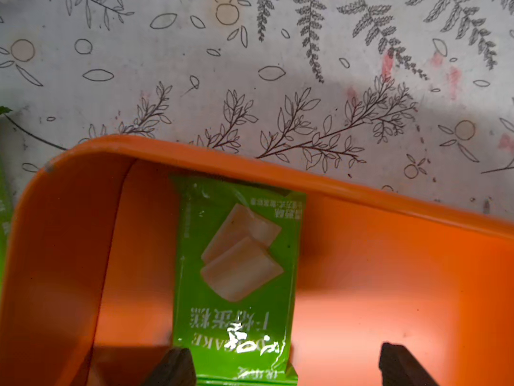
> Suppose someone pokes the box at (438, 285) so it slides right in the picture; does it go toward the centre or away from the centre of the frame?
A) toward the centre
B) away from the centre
B) away from the centre
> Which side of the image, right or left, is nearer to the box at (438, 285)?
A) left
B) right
B) right
